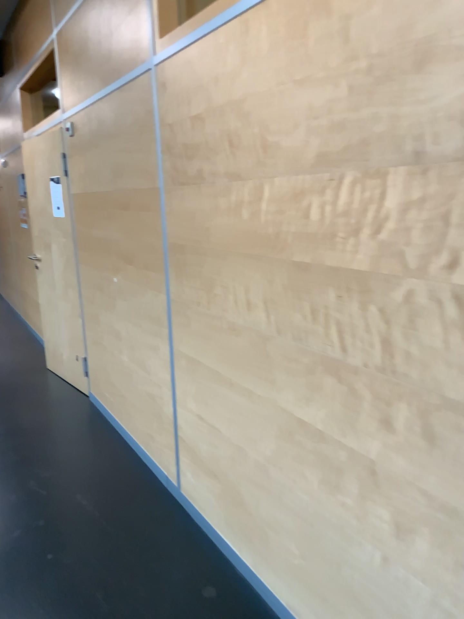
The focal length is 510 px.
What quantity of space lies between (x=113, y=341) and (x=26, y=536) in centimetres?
125

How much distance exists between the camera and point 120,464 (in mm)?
2961

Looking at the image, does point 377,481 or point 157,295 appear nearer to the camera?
point 377,481

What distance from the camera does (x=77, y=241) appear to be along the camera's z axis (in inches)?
143

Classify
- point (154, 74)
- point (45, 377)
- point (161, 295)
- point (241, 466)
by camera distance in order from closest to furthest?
point (241, 466)
point (154, 74)
point (161, 295)
point (45, 377)

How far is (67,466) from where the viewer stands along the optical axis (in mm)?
2934

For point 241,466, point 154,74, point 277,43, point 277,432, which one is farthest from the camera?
point 154,74

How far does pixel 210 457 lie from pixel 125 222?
133cm

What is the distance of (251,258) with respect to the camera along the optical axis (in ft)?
5.64

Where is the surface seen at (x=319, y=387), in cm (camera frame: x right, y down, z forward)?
(26, 25, 150)

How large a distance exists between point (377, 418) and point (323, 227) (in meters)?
0.52

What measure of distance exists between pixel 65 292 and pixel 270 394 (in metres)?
2.78

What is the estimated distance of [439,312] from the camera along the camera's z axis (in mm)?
1091

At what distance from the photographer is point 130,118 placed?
254cm

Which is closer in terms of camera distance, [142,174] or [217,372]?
[217,372]

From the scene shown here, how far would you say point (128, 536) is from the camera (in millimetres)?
2312

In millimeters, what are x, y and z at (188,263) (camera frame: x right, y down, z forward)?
(-180, -166, 2160)

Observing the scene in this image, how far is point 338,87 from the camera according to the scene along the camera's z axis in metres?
1.26

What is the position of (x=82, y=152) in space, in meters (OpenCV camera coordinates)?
(-0.96, -0.97, 3.30)

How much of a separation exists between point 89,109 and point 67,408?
210 centimetres

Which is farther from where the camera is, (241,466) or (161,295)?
(161,295)

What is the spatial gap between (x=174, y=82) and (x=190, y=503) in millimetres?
1903

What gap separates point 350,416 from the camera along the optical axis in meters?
1.39
